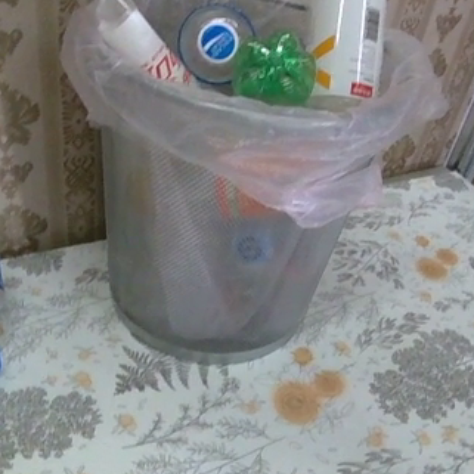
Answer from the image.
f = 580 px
To carry something from the red-capped bottle seen at column 117, row 18 over to the white bottle seen at column 349, row 33, which direction in the camera image does the arm travel, left or right?
Right
After turning the image 90 degrees counterclockwise, is the green bottle seen at column 275, row 70 below or above the white bottle seen at column 349, row 33?
Below
If the hand sits mid-frame, which side of it, left or right, has more room to spare because of the red-capped bottle seen at column 117, row 18?
Right
